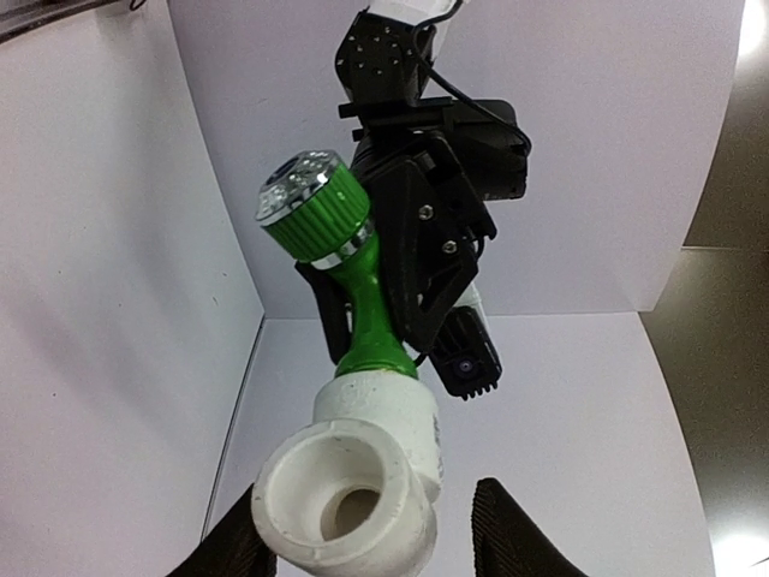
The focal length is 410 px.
1. Sorting items by how far they are from the camera, closest first, does the knob at 310,206 come after the white fitting at 361,445?
yes
2. If a cord tied at the lens exactly reached the knob at 310,206, would it be too short for the white fitting at 361,445?
no
